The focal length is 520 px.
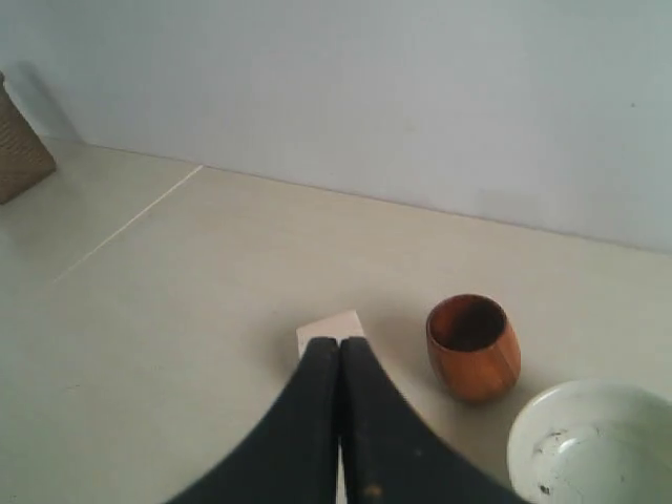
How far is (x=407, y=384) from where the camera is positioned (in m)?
0.501

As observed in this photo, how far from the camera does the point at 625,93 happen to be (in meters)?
0.447

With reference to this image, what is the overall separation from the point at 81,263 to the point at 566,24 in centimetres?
79.4

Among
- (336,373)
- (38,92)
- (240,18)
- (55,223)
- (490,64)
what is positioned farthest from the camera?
(38,92)

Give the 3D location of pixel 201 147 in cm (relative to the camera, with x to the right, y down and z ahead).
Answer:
(-25.1, -16.1, 98.0)

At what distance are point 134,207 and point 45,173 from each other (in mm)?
419

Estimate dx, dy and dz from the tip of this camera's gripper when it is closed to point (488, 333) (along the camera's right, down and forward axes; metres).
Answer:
(0.134, 0.055, 0.335)

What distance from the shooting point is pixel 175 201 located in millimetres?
949

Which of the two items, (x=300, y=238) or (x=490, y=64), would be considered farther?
(x=300, y=238)

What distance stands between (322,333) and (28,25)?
0.985 m

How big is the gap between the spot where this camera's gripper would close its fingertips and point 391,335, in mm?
445

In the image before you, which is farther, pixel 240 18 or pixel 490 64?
pixel 240 18

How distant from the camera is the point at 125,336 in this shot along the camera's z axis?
692 mm

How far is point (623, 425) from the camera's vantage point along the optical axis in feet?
1.278

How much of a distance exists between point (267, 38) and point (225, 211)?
1.003 ft

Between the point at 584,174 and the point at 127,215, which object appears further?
the point at 127,215

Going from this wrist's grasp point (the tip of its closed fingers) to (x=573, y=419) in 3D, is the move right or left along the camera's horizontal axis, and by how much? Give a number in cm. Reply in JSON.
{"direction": "right", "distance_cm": 18.2}

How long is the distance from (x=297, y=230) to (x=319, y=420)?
0.679 meters

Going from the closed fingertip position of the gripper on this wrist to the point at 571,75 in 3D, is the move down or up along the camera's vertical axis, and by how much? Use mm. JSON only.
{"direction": "up", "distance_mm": 174}

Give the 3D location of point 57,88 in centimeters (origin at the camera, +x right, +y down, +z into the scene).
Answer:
(-64.0, -33.2, 120.8)

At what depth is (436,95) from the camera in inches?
22.40

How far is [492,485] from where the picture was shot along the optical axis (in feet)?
0.212

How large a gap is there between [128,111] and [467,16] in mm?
796

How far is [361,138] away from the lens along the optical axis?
2.261 feet

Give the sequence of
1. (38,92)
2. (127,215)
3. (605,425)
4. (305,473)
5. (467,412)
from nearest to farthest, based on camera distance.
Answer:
(305,473) → (605,425) → (467,412) → (127,215) → (38,92)

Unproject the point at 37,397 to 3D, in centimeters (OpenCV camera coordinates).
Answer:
(-37.1, 20.6, 65.3)

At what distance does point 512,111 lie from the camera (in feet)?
1.729
